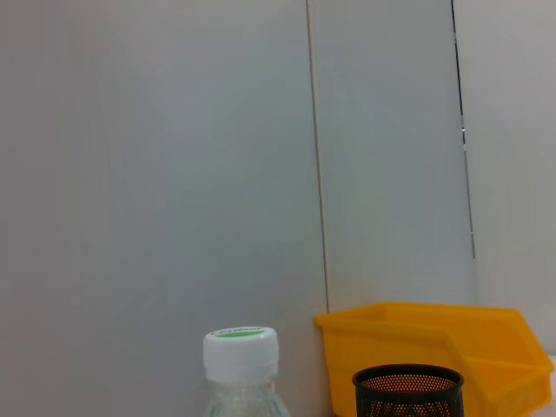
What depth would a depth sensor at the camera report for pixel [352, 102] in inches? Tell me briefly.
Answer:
Somewhere near 29.0 in.
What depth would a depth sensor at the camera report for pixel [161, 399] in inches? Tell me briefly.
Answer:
Somewhere near 19.6 in.
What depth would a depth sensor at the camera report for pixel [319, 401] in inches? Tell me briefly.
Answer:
Somewhere near 25.1 in.
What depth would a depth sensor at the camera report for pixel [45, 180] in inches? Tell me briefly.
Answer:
Somewhere near 17.2 in.
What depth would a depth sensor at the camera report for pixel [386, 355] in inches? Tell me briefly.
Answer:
Somewhere near 22.5 in.
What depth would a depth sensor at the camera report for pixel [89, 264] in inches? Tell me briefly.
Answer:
Somewhere near 18.0 in.
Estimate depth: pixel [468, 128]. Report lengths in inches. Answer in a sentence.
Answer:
It's 37.6 in away.
